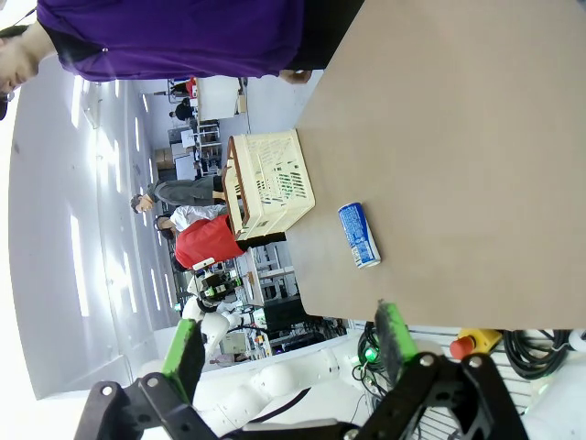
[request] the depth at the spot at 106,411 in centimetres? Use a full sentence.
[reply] The depth at the spot at 106,411 is 7.9 centimetres.
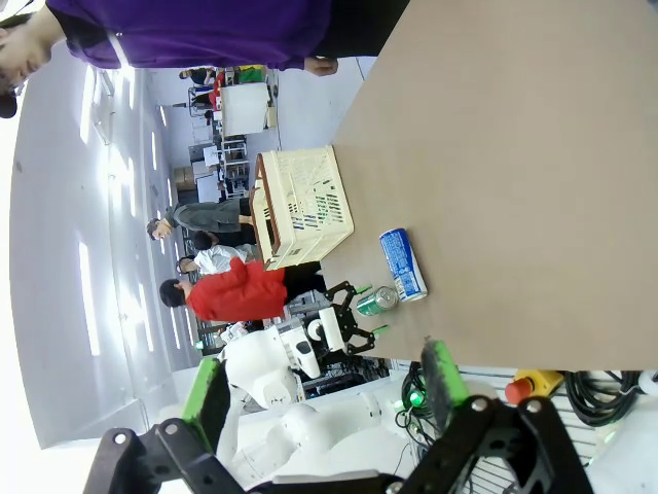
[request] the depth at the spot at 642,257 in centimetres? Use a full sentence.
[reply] The depth at the spot at 642,257 is 25.1 centimetres.
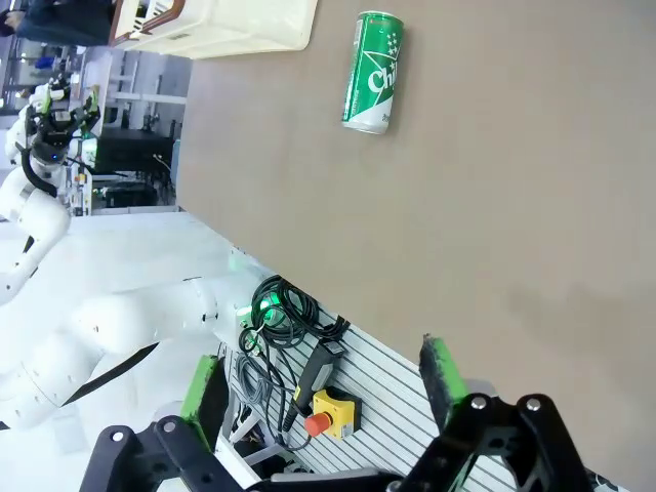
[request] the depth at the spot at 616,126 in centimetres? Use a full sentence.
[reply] The depth at the spot at 616,126 is 21.6 centimetres.
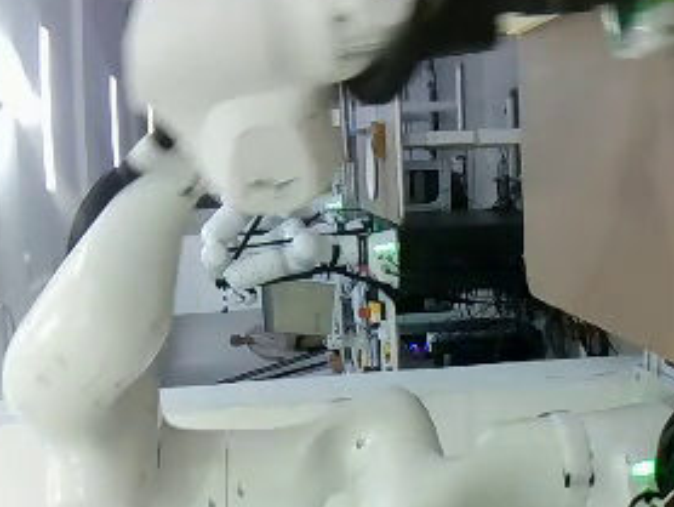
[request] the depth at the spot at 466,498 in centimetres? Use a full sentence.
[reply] The depth at the spot at 466,498 is 75.3 centimetres.
